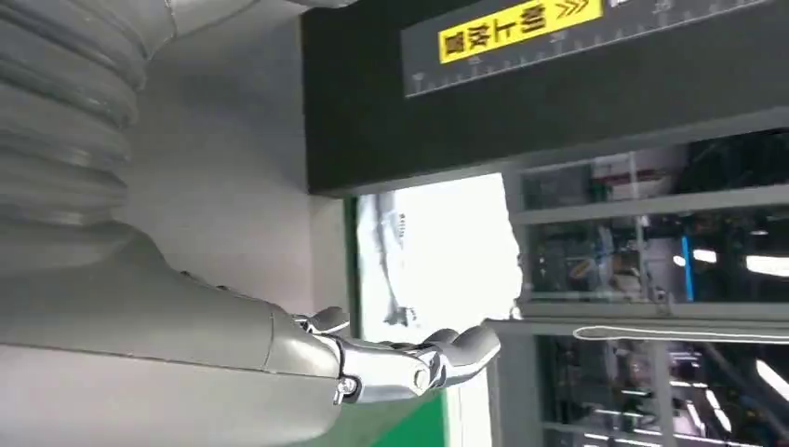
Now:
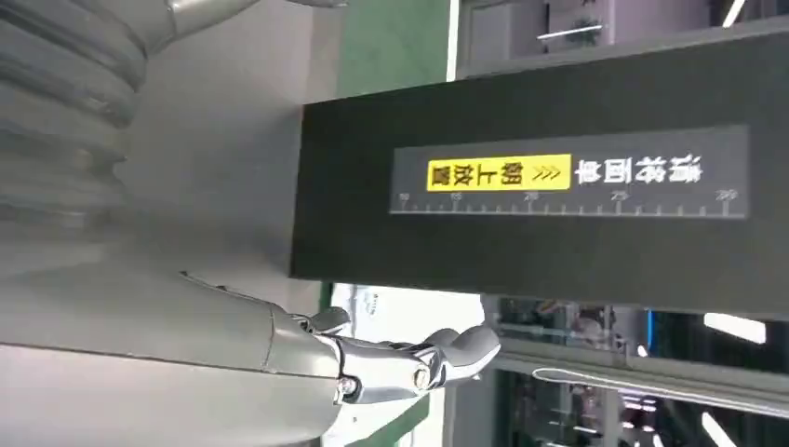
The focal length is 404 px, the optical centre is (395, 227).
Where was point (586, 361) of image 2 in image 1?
[628, 316]
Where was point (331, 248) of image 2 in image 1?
[348, 152]
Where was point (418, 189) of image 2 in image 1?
[431, 65]
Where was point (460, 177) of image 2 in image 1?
[475, 39]
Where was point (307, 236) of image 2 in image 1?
[321, 147]
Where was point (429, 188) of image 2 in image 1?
[443, 60]
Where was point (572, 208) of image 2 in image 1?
[608, 36]
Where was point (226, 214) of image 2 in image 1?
[232, 120]
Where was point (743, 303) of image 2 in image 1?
out of view
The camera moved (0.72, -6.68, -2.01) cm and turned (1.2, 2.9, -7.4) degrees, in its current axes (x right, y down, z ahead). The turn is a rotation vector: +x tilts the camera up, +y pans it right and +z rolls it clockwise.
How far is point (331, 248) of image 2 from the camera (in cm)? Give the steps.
Same point in image 1: (348, 152)
Lens distortion: small
With the camera's turn undone = (348, 152) rotated by (-1.2, -2.9, 7.4) degrees = (337, 153)
Shift in y = 153 - 248 = -95 px
Pixels from centre = 153 - 227 = -74 px
Depth = (focal length * move down - pixels from centre * move ahead) / shift = (404 * (-6.68) - (-74) * (-2.01)) / (-95) = (-2698.72 - 148.74) / (-95) = -2847.46 / (-95) = 30.0 cm
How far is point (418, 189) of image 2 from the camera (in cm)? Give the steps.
Same point in image 1: (431, 65)
Lens distortion: small
With the camera's turn undone = (431, 65) rotated by (-1.2, -2.9, 7.4) degrees = (430, 80)
Shift in y = 80 - 189 = -109 px
Pixels from centre = 80 - 227 = -147 px
Depth = (focal length * move down - pixels from centre * move ahead) / shift = (404 * (-6.68) - (-147) * (-2.01)) / (-109) = (-2698.72 - 295.47) / (-109) = -2994.19 / (-109) = 27.5 cm
